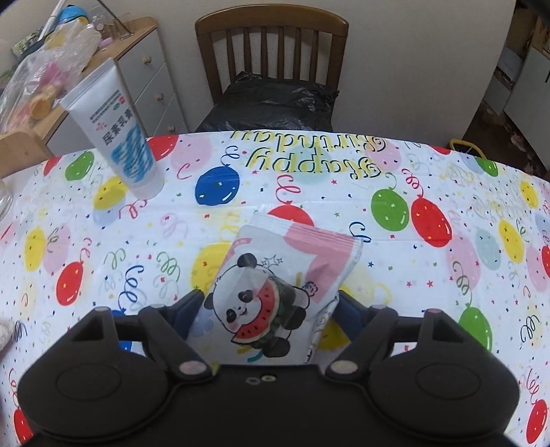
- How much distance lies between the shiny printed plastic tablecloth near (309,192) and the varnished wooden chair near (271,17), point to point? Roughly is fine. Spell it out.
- Twenty-seven inches.
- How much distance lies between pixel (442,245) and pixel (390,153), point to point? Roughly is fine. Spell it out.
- Four inches.
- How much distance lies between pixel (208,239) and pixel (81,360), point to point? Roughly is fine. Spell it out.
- Six inches.
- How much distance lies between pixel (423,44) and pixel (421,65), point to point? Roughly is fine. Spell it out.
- Four inches.
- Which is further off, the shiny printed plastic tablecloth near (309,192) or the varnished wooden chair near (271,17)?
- The varnished wooden chair.
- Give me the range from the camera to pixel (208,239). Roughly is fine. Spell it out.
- Seven inches.
